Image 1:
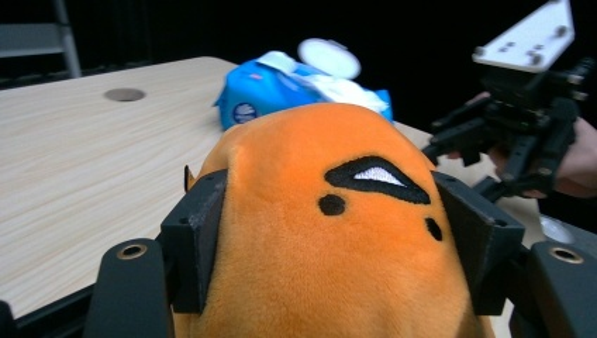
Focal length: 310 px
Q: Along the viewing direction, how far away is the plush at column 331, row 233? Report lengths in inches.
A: About 2.9 inches
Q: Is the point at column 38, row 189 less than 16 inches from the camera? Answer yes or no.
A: Yes
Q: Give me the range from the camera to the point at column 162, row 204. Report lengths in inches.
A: About 9.9 inches
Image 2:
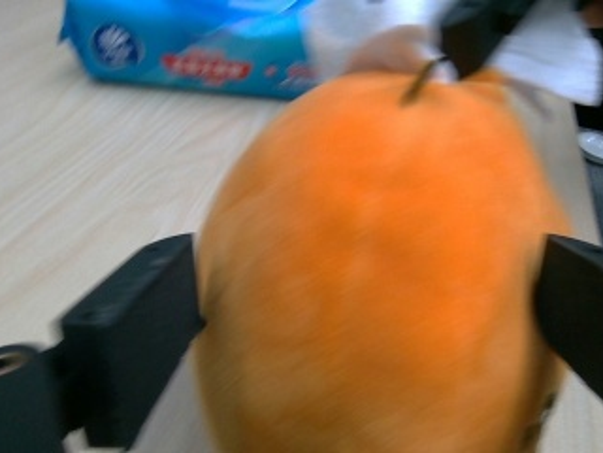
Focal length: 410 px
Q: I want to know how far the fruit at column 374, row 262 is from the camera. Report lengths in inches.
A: About 3.3 inches
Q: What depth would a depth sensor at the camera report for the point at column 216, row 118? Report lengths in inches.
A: About 11.4 inches
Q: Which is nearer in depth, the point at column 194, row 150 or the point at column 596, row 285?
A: The point at column 596, row 285
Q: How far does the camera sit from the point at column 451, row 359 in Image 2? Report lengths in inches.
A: About 3.1 inches
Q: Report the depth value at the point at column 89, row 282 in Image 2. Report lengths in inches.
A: About 7.6 inches
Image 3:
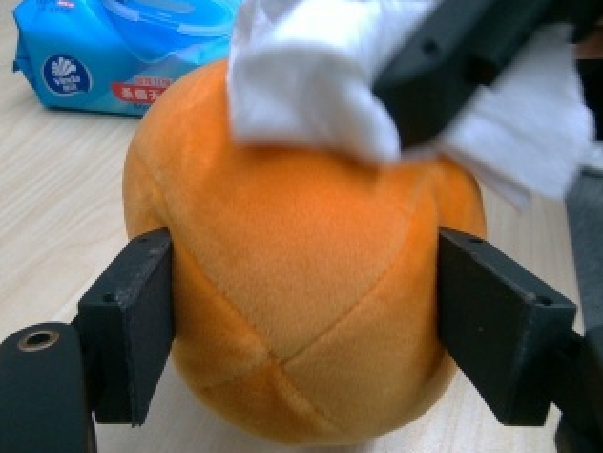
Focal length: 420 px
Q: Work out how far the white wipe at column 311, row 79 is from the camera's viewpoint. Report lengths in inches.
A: About 3.0 inches
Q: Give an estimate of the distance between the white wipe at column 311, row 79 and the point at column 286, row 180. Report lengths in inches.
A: About 0.7 inches
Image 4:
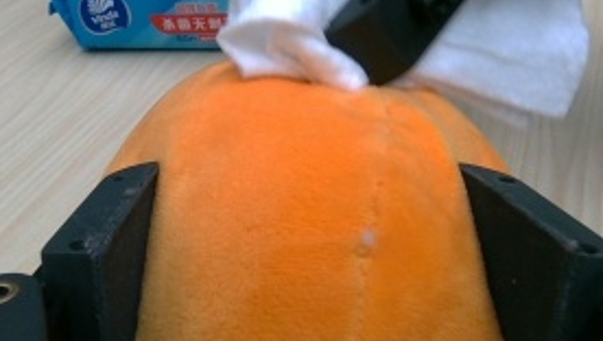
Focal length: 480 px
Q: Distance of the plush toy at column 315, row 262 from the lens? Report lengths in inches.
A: About 2.9 inches
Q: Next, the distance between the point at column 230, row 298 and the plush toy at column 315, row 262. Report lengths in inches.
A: About 0.6 inches
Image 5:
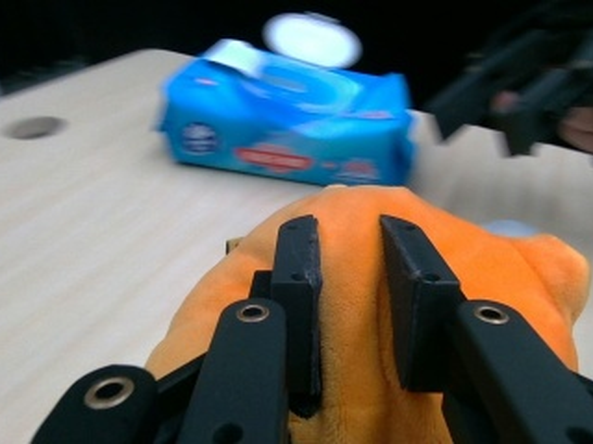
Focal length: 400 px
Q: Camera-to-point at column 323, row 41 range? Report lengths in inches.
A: About 15.5 inches
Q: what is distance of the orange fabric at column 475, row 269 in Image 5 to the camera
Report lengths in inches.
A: About 3.8 inches
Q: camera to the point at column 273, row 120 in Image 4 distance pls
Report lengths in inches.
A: About 3.4 inches
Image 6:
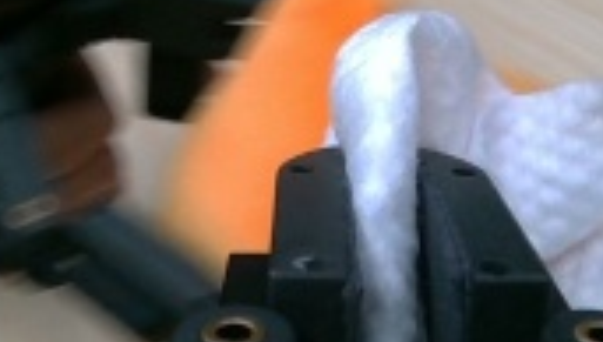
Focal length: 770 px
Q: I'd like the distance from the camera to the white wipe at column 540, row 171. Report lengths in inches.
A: About 4.7 inches
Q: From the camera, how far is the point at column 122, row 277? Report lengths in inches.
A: About 5.3 inches
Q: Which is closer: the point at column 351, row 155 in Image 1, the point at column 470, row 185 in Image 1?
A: The point at column 351, row 155 in Image 1
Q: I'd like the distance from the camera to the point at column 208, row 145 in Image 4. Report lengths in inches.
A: About 3.4 inches
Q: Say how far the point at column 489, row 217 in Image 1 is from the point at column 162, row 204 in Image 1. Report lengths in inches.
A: About 9.4 inches
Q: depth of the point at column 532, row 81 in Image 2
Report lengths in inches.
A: About 5.1 inches
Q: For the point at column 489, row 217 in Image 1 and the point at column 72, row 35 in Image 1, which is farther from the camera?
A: The point at column 72, row 35 in Image 1
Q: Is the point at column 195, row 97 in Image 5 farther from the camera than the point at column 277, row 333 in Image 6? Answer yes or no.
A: Yes
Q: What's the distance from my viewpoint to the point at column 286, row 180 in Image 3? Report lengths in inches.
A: About 3.0 inches
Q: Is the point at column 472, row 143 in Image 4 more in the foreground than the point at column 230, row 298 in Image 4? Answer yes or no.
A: No
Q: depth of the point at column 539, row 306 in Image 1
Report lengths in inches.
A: About 2.3 inches
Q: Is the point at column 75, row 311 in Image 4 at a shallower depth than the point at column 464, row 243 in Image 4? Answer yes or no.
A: Yes
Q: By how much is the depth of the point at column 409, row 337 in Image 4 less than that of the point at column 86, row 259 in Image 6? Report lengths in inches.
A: 2.6 inches
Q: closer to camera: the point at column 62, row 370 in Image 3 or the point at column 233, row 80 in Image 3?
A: The point at column 62, row 370 in Image 3
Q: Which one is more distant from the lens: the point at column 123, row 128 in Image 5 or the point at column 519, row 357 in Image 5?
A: The point at column 123, row 128 in Image 5
